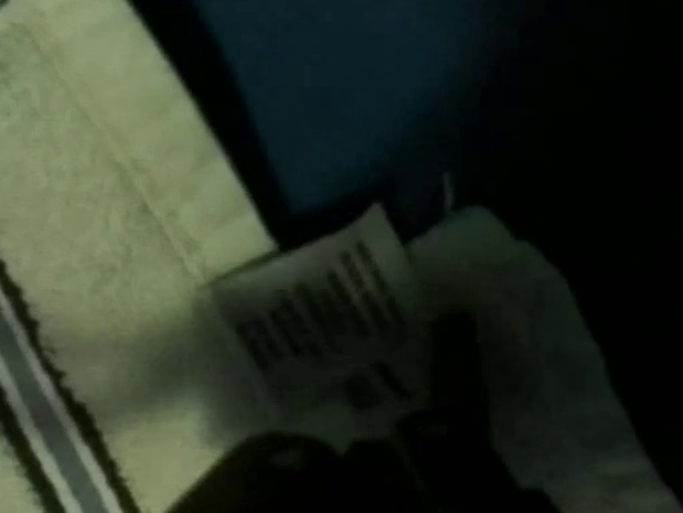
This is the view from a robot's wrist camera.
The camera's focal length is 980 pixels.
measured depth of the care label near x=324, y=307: 16.5 cm
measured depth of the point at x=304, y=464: 11.7 cm
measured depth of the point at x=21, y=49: 15.9 cm
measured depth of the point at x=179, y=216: 16.4 cm
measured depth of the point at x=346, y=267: 16.3 cm
